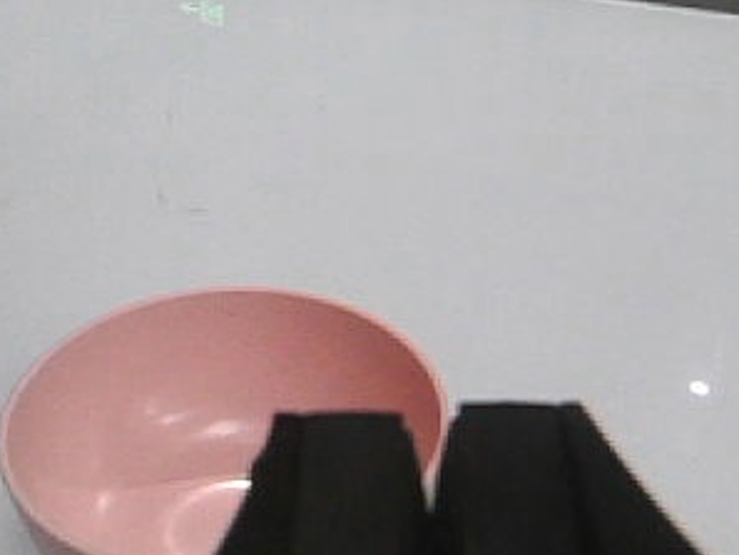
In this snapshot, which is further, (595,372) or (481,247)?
(481,247)

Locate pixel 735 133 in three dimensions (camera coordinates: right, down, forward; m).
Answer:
(0.211, -0.083, 0.699)

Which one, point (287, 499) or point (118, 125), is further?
point (118, 125)

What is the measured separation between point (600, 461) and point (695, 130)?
627 mm

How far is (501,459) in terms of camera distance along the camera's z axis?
0.106 metres

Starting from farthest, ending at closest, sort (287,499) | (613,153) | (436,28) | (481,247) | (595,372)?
(436,28), (613,153), (481,247), (595,372), (287,499)

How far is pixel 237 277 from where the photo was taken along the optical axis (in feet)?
1.807

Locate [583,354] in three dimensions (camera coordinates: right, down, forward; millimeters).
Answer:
(89, 32, 513)

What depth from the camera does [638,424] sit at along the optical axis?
477 millimetres

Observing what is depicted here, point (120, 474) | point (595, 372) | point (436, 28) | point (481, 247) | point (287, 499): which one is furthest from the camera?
point (436, 28)

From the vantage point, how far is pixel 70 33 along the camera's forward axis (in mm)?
783

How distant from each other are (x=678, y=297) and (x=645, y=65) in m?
0.272

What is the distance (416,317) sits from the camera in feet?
1.742

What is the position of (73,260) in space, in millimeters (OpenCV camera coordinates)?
(-133, -8, 555)

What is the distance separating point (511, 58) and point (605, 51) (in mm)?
68

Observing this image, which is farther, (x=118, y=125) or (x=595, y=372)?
(x=118, y=125)

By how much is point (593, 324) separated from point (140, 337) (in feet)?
0.677

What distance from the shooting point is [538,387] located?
0.494 metres

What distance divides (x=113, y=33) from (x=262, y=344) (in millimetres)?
412

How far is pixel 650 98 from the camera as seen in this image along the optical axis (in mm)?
734

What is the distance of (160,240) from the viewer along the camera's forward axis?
573 mm

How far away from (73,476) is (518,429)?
311 mm

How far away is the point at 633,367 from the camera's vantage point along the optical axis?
1.666 feet
